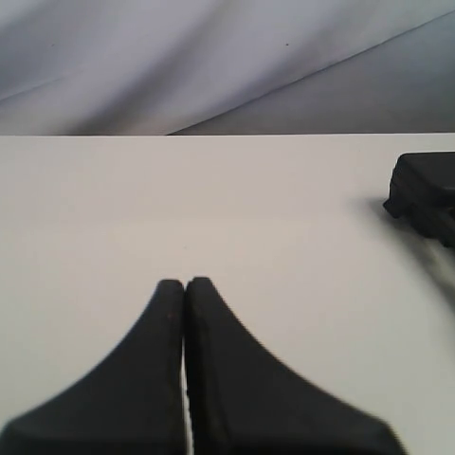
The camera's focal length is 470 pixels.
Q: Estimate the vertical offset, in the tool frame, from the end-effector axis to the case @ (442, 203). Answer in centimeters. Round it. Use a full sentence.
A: The up/down move of the end effector in its own frame that lines it up with the case @ (442, 203) is 8cm down.
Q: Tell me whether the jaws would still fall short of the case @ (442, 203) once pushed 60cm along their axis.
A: nope
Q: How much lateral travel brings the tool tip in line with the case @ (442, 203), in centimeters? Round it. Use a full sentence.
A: The lateral offset of the case @ (442, 203) from the gripper fingertips is 24cm right.
